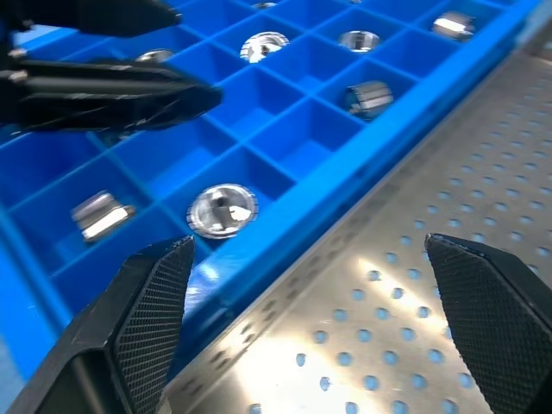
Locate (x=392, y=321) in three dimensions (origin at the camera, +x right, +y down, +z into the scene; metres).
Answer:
(0.063, 0.060, 0.175)

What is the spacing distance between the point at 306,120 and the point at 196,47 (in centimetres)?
10.8

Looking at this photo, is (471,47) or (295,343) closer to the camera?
(295,343)

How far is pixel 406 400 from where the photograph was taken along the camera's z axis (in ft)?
0.507

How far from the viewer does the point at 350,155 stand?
186mm

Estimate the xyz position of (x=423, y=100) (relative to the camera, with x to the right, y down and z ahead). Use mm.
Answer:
(96, -67, 213)

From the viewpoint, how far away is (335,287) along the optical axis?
185 mm

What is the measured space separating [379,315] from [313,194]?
0.238ft

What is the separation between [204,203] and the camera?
197mm

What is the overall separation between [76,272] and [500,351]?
173mm

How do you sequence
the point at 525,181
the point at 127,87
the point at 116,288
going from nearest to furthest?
the point at 116,288 < the point at 127,87 < the point at 525,181

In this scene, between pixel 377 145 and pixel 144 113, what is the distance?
12.3cm

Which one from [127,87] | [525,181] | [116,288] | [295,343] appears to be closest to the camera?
[116,288]

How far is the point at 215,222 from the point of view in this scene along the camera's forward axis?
192mm

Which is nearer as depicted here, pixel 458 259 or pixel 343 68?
pixel 458 259

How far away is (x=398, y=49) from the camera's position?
26.4 centimetres

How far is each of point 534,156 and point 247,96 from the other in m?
0.213

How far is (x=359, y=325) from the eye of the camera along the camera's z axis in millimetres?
174

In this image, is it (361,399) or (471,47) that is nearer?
(361,399)

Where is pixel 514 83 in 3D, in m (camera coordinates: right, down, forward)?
(0.205, -0.104, 0.285)

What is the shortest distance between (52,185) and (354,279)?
176mm

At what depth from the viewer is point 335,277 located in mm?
188

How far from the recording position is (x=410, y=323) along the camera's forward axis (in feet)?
0.573
